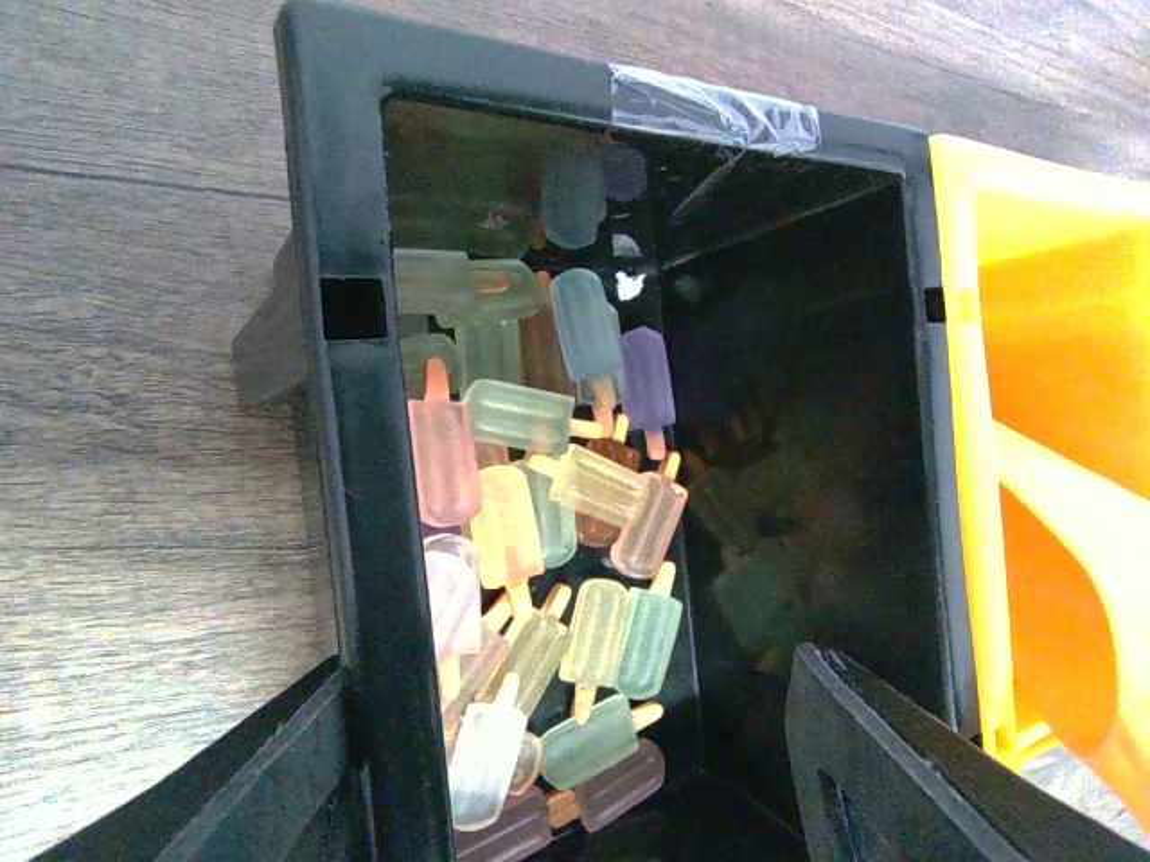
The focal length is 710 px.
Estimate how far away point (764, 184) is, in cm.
13.1
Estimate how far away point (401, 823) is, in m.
0.081
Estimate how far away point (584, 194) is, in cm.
12.7
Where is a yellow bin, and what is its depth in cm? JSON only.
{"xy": [1061, 498], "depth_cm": 16.2}
